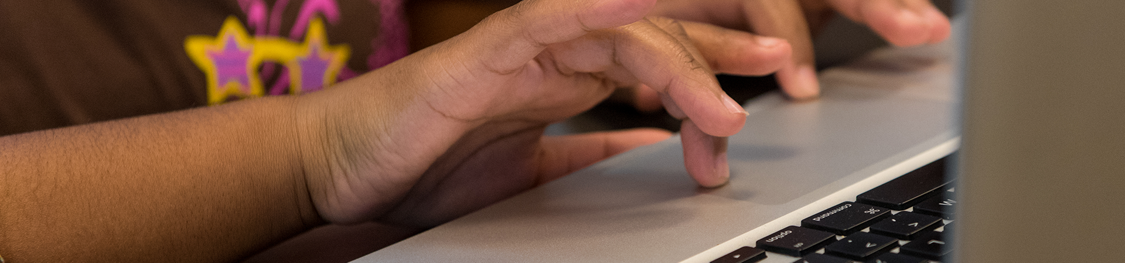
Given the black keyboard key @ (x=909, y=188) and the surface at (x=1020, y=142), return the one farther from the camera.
I'd go with the black keyboard key @ (x=909, y=188).

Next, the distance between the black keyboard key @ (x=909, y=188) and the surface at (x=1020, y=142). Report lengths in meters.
Roughly 0.107 meters.

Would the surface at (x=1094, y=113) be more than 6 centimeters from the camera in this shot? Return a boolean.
true

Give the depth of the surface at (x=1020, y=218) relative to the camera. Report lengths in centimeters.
Approximately 14.2 centimeters.

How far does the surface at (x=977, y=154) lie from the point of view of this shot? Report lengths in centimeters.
Close to 14.1 centimeters.

